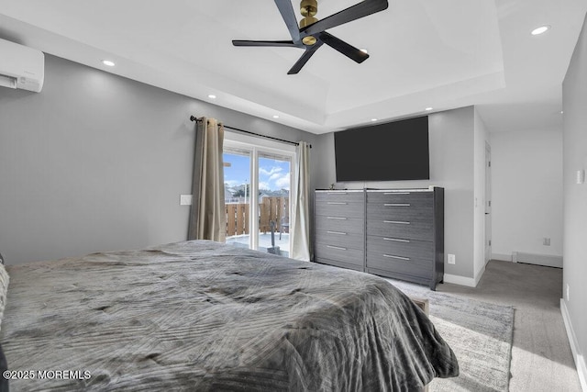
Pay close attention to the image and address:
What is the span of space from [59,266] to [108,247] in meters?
1.11

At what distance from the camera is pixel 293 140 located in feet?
15.3

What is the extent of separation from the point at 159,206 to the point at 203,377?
265 centimetres

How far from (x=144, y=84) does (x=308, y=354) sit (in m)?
3.05

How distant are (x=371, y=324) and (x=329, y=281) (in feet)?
0.89

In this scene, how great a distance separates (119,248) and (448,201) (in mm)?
3918

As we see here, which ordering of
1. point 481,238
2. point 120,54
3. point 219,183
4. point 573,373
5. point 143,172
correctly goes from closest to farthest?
1. point 573,373
2. point 120,54
3. point 143,172
4. point 219,183
5. point 481,238

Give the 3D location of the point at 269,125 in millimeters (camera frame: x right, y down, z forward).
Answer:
(-370, -1075, 4223)

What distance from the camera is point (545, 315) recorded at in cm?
269

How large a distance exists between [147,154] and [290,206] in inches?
96.3

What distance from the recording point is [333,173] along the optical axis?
499 centimetres

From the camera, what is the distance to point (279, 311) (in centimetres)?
96

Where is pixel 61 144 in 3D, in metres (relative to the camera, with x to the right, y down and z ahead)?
(-1.95, -0.43, 2.33)

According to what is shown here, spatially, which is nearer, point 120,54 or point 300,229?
point 120,54

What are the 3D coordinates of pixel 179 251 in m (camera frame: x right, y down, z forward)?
(-0.80, 0.39, 1.94)

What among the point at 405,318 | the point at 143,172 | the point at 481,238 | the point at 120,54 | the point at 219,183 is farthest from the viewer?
the point at 481,238

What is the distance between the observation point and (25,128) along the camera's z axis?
2.16 metres

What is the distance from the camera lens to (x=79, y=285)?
1229 mm

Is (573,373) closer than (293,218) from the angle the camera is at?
Yes

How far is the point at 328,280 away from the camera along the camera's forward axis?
51.1 inches

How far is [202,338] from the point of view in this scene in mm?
781

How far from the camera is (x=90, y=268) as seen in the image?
1522 mm

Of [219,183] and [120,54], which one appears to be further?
[219,183]
